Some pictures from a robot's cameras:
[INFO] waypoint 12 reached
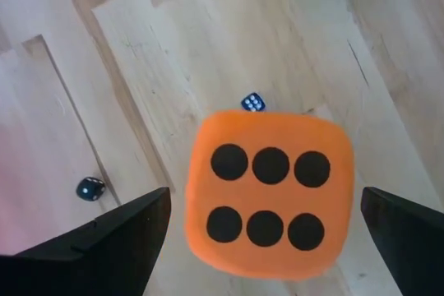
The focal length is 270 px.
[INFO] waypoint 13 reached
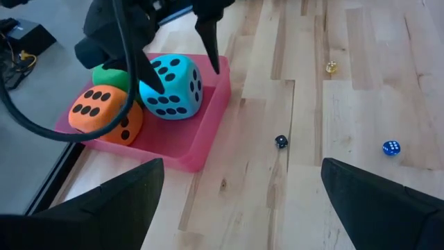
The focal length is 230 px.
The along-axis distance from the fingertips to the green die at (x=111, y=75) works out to 11.1 inches.
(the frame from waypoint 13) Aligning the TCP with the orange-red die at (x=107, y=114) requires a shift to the left.
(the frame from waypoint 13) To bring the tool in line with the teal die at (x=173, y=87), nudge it left.
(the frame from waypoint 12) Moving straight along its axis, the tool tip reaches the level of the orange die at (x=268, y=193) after 0.4 inches.
